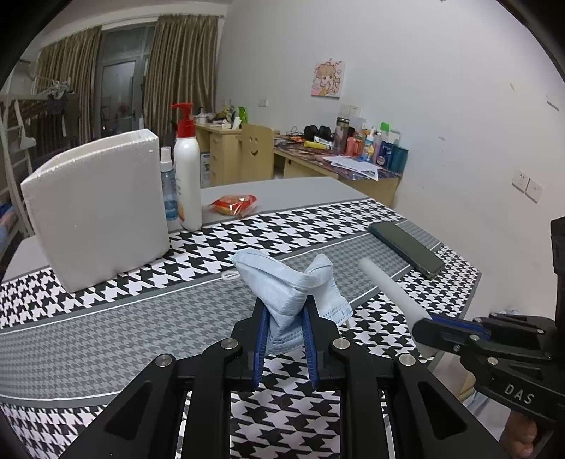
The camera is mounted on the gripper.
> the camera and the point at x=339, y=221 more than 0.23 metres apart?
Yep
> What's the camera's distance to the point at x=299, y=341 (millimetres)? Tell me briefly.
The depth of the point at x=299, y=341 is 117 millimetres.
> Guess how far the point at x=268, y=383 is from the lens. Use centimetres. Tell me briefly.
In this image, the depth of the point at x=268, y=383 is roughly 15.9 centimetres.
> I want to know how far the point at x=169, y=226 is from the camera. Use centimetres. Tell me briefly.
From the viewpoint of this photo, the point at x=169, y=226 is 32.8 centimetres away.
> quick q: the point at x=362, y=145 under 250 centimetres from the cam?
Yep
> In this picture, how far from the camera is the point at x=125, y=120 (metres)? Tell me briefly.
The point at x=125, y=120 is at a depth of 2.357 metres.
